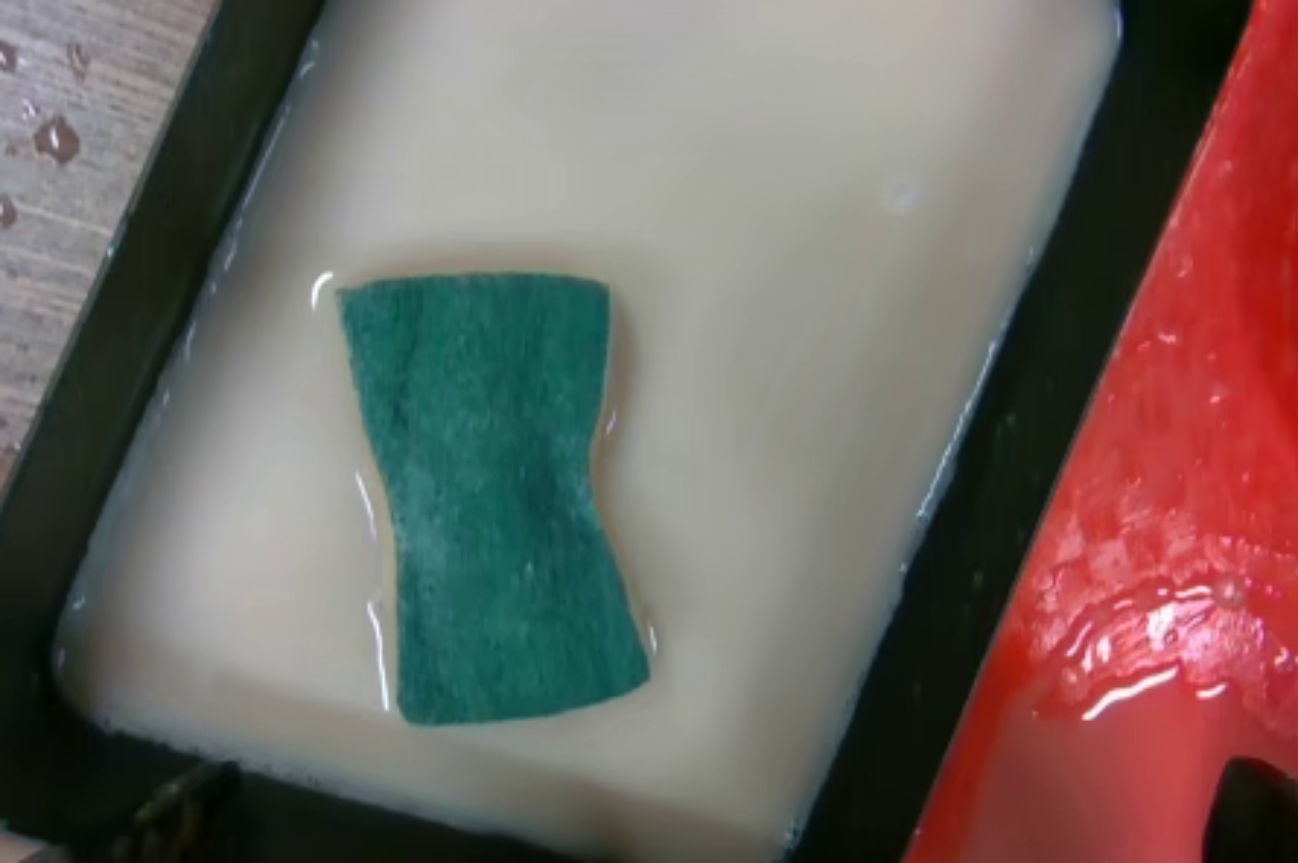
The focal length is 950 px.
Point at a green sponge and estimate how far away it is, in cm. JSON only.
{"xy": [479, 345], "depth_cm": 20.0}
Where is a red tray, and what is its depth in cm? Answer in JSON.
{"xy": [1255, 616], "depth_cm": 28.1}
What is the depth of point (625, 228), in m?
0.214
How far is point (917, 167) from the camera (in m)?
0.232
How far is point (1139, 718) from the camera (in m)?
0.272
